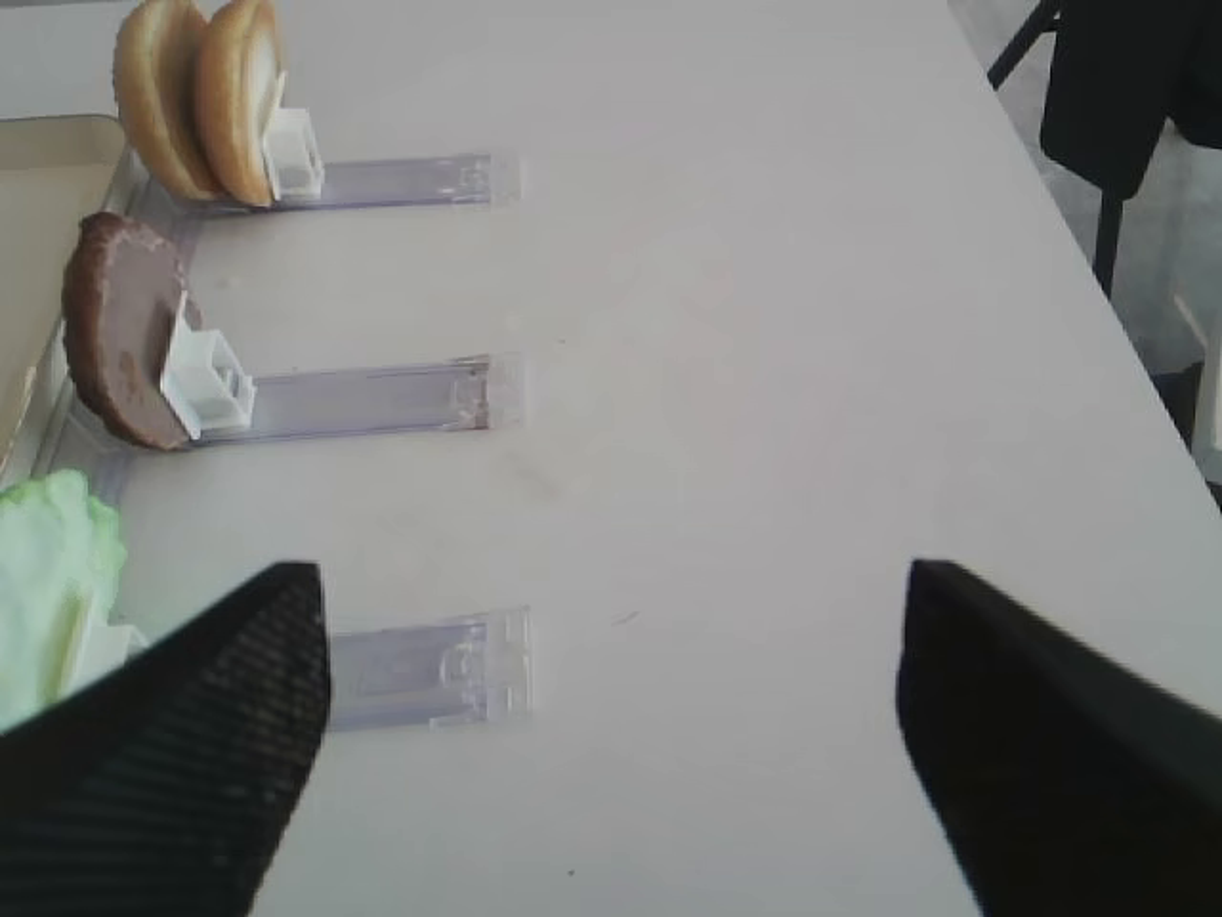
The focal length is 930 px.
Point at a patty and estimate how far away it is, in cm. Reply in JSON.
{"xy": [121, 356], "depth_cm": 30.2}
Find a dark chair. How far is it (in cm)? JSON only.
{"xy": [1127, 98], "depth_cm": 101.1}
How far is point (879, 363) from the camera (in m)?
0.390
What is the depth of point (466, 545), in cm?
32.9
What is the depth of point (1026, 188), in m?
0.463
